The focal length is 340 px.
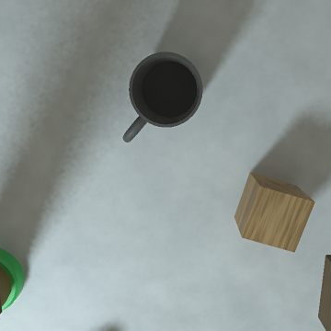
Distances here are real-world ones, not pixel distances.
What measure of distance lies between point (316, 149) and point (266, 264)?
0.164m

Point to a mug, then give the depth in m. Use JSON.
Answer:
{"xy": [164, 92], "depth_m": 0.399}

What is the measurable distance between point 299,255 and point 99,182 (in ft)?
0.909

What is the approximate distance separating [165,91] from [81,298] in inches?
11.96

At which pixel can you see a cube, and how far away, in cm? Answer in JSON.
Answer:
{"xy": [272, 212], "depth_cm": 36.5}

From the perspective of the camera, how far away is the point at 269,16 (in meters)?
0.378

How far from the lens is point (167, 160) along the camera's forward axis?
0.422 meters

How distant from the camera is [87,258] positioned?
45.9cm

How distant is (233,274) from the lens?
1.484 feet

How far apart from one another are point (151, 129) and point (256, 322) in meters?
0.304

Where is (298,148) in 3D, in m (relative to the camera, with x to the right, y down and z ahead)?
(0.163, -0.021, 0.409)

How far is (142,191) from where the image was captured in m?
0.433

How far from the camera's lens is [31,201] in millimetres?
445

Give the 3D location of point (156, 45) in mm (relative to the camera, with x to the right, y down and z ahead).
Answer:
(-10, -139, 392)

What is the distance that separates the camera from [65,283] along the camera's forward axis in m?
0.470

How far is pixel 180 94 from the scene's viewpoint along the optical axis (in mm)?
399
